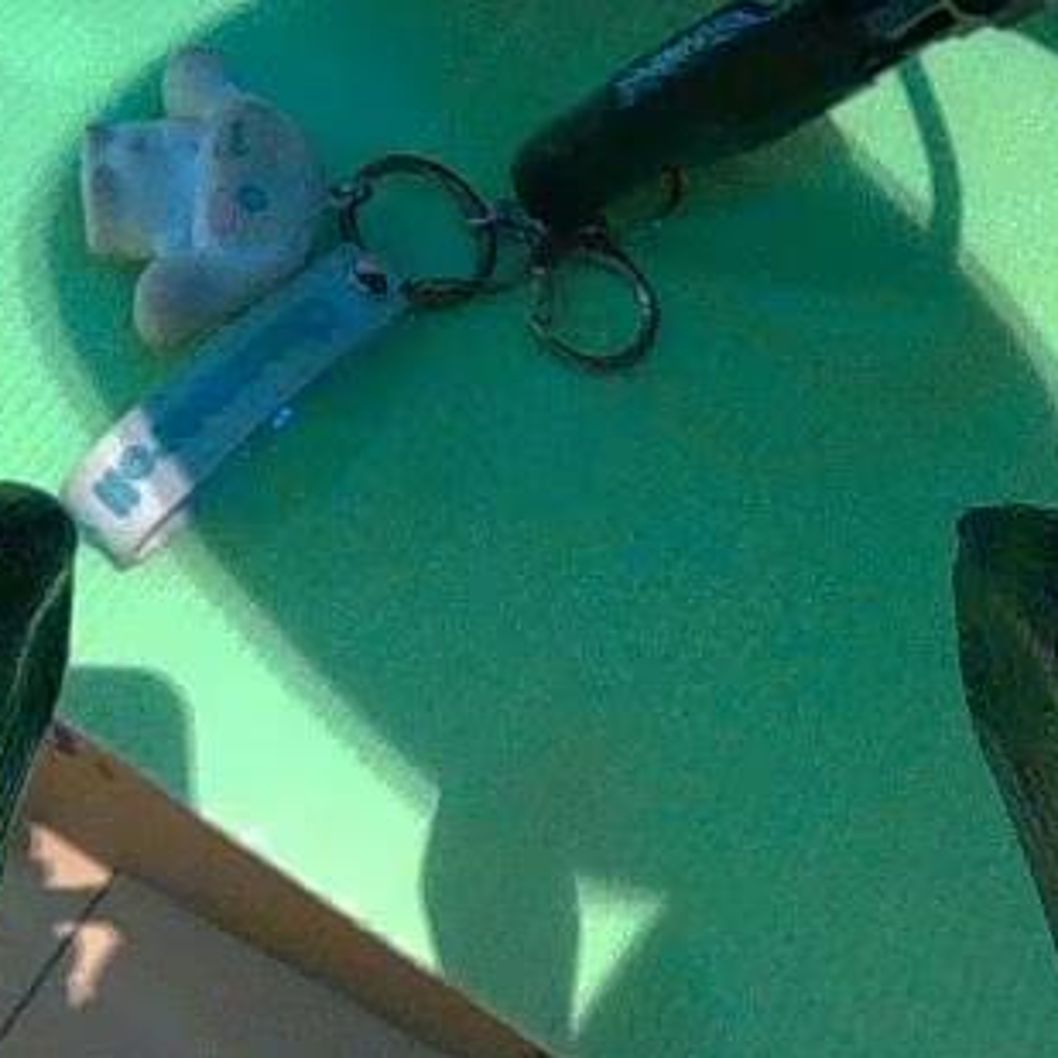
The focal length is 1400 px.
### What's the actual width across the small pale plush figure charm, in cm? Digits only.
3.5

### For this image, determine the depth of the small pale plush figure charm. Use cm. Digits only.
20.9

